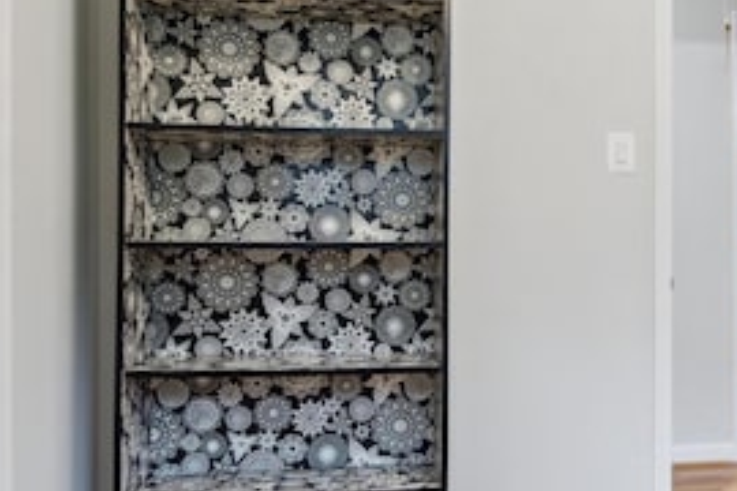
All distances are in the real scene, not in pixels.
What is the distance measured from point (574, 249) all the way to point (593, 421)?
1.76ft

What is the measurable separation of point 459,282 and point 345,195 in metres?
0.42

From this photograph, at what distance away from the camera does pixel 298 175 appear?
8.09ft

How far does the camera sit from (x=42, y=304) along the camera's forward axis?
6.62 ft

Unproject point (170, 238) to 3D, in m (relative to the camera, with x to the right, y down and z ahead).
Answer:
(-0.48, -0.01, 2.27)

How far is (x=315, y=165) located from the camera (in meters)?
2.47

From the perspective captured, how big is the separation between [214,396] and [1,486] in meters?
0.72

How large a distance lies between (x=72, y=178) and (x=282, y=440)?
2.84ft

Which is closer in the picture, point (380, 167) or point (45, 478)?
point (45, 478)

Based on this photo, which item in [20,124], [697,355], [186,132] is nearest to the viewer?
[20,124]

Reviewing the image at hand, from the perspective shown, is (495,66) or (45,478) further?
(495,66)

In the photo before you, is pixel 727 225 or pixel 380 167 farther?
pixel 727 225

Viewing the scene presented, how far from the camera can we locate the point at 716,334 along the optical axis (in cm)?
392

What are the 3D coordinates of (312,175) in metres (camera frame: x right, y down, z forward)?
(-0.14, -0.19, 2.46)

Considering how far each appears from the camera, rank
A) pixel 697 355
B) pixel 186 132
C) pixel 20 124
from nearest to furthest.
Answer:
pixel 20 124 < pixel 186 132 < pixel 697 355

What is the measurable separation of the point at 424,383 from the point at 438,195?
54cm

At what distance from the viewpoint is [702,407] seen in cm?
390

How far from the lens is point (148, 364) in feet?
7.48

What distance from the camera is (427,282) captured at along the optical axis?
8.10 feet

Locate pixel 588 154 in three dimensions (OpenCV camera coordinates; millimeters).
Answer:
(674, -278, 2594)

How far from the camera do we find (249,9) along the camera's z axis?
2.42 m

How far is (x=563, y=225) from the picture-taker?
259cm

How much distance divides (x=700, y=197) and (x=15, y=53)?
3.12 meters
